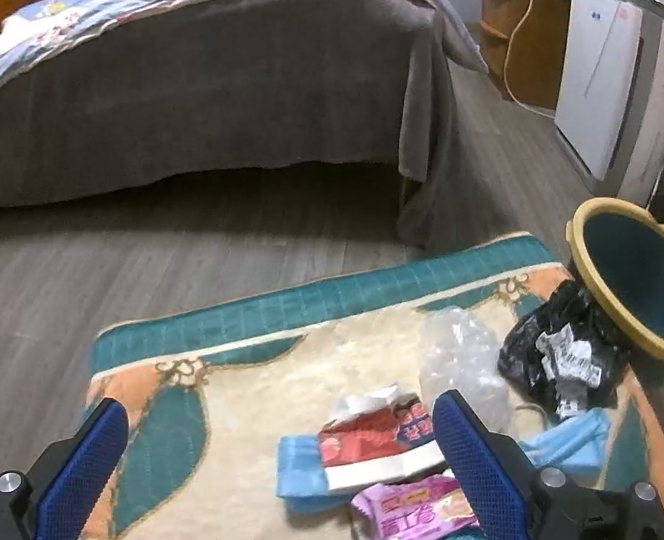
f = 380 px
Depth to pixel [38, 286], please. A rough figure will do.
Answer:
Pixel [38, 286] sits about 28 inches away.
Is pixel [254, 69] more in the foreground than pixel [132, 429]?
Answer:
No
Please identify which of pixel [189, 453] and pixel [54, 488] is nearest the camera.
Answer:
Pixel [54, 488] sits closer.
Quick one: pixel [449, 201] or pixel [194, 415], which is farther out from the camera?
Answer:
That's pixel [449, 201].
